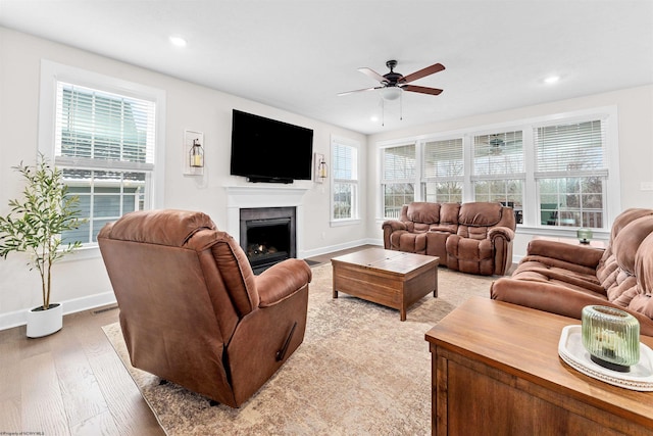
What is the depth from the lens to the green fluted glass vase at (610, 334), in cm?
83.0
